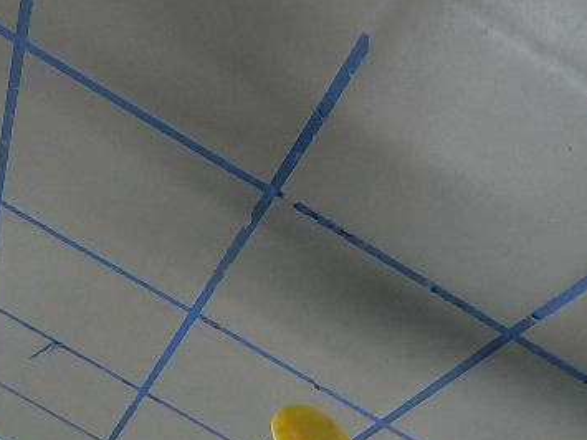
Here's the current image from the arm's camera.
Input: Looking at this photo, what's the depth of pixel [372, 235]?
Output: about 0.637 m
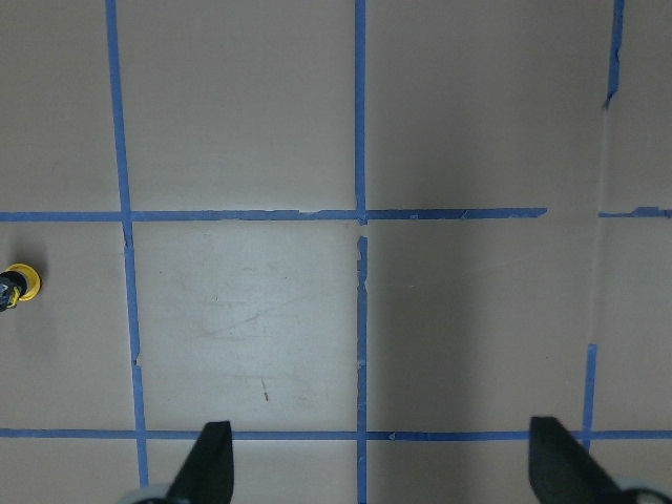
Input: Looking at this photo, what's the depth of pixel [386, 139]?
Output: about 0.479 m
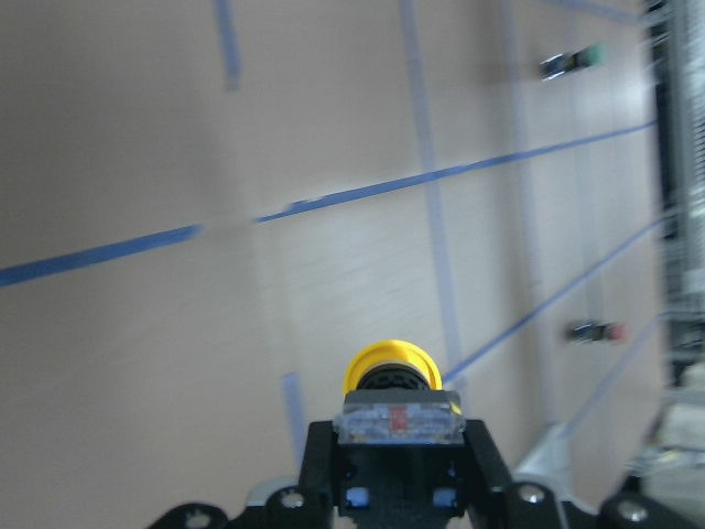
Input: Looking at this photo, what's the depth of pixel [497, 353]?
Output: about 0.709 m
